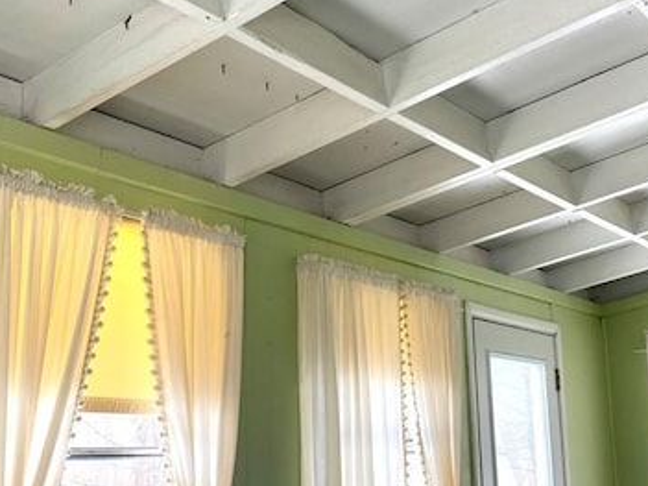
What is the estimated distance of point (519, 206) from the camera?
13.3ft

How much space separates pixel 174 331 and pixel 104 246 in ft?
1.15

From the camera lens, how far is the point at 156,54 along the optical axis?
7.83 ft

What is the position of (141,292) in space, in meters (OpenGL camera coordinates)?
(-0.56, -0.15, -2.82)

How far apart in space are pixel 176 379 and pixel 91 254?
472mm

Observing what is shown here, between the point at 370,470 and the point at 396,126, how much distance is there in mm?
1296

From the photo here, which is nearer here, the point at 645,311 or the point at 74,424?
the point at 74,424

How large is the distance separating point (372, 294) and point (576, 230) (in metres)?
1.43

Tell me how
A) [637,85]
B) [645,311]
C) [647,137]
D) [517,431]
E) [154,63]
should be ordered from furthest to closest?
[645,311], [517,431], [647,137], [637,85], [154,63]

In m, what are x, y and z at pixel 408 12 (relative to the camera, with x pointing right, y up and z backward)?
(0.24, 0.66, -2.59)

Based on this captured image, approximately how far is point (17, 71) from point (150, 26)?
1.58 feet

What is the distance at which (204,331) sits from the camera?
2.90 meters

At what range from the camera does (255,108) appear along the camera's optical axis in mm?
3027

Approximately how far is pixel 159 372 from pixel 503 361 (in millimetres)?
2389

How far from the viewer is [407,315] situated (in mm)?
3901

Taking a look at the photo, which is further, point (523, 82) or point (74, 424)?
point (523, 82)

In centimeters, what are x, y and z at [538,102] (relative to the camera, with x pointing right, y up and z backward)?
(77, 51, -323)

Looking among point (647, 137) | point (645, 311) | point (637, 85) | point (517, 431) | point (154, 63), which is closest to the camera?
point (154, 63)

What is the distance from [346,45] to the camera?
8.89 feet

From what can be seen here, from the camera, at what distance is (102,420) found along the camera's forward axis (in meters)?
2.70

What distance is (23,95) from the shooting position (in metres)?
2.67

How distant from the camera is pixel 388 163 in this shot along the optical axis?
3.57 m

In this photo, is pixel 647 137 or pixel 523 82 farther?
pixel 647 137
